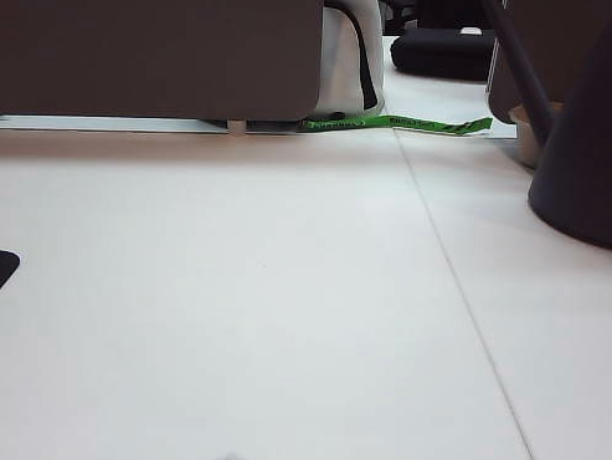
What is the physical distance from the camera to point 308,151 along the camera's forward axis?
65.9cm

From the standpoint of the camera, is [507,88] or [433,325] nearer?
[433,325]

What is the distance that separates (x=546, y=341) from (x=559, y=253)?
12.4 cm

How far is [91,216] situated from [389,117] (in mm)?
408

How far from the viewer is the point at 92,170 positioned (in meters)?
0.592

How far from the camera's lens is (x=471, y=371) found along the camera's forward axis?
338 millimetres

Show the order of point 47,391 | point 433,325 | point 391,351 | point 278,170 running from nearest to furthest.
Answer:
point 47,391 → point 391,351 → point 433,325 → point 278,170

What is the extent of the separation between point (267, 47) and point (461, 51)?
0.434 m

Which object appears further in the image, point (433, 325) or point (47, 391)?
point (433, 325)

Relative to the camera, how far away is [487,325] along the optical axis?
0.379 metres

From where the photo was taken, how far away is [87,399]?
30.7 centimetres

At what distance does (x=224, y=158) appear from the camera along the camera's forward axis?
2.077ft

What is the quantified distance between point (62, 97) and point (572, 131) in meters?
0.557

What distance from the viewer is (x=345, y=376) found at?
0.330 m

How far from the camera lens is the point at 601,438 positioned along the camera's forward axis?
296 millimetres

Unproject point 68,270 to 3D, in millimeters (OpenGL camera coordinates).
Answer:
(-179, -31, -421)

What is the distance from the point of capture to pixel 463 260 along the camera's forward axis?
0.450m

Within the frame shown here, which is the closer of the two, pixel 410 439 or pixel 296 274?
pixel 410 439

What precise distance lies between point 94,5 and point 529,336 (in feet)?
1.827

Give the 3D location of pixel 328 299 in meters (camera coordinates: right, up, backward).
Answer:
(0.016, -0.049, -0.398)

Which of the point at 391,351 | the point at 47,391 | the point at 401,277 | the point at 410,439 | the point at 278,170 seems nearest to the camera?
the point at 410,439

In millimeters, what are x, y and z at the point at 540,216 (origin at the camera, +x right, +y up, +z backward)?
(211, 11, -521)

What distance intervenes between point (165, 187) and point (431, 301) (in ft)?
0.965
